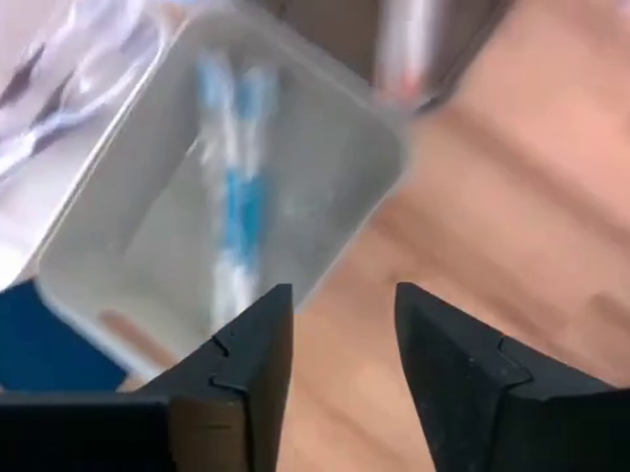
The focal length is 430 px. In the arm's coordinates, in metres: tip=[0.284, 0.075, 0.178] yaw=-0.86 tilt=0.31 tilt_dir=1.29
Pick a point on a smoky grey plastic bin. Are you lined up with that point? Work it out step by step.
Smoky grey plastic bin: pixel (126, 257)
Going straight down, the gripper lands at: (376, 231)
Error right in the picture ≈ -0.180 m
Error up in the picture ≈ -0.021 m
Picture right, in the arm's axes = (cos(yaw), sin(yaw)) = (cos(-0.86), sin(-0.86)) = (0.652, -0.758)
Picture up, in the arm's axes = (-sin(yaw), cos(yaw)) = (0.758, 0.652)
Move = error right · picture right + error up · picture up = -0.180 · (0.652, -0.758) + (-0.021) · (0.758, 0.652) = (-0.133, 0.123) m
Goal = tip + move = (0.284, 0.075) + (-0.133, 0.123) = (0.151, 0.198) m
Distance to move = √((-0.133)² + 0.123²) = 0.181 m
Lined up (within 0.02 m)? 0.181 ≥ 0.02, so no
